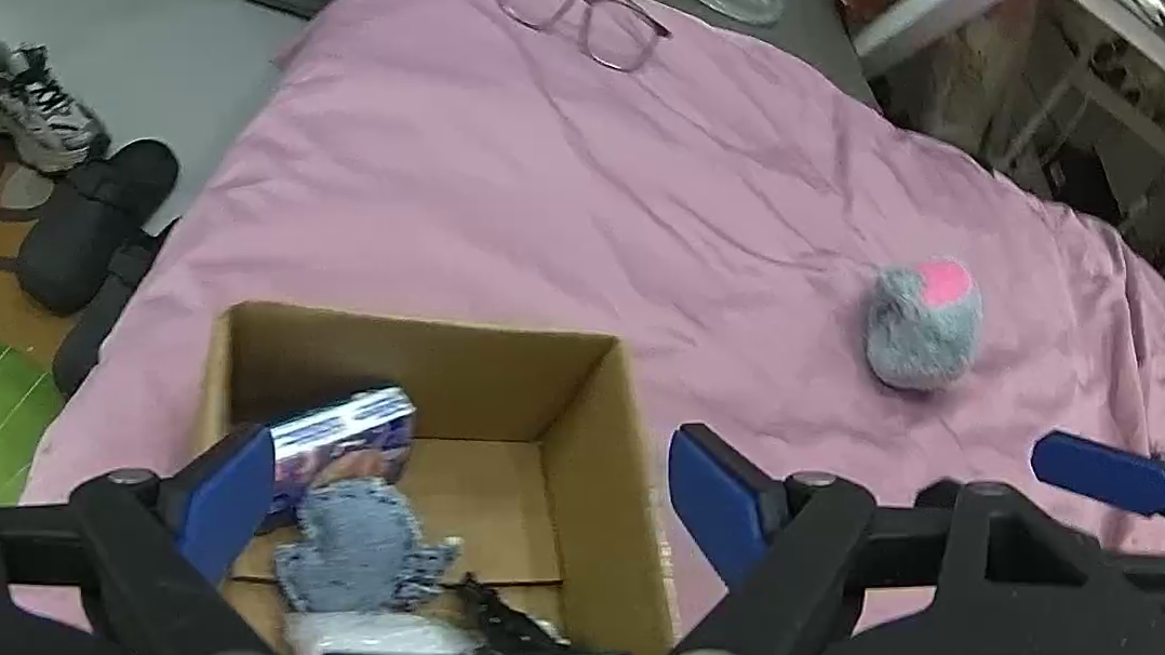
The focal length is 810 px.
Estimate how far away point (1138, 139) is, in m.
0.960
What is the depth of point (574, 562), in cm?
32.1
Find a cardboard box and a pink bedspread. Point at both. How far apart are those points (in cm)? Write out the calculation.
Cardboard box: at (527, 453), depth ≈ 36.7 cm
Pink bedspread: at (443, 161), depth ≈ 48.3 cm
Gap across the image ≈ 15.4 cm
Depth gap = 48.3 − 36.7 = 11.6 cm
Total distance = √(gap across the image² + depth gap²) = √(15.4² + 11.6²) = 19.3 cm
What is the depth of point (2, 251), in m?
0.871
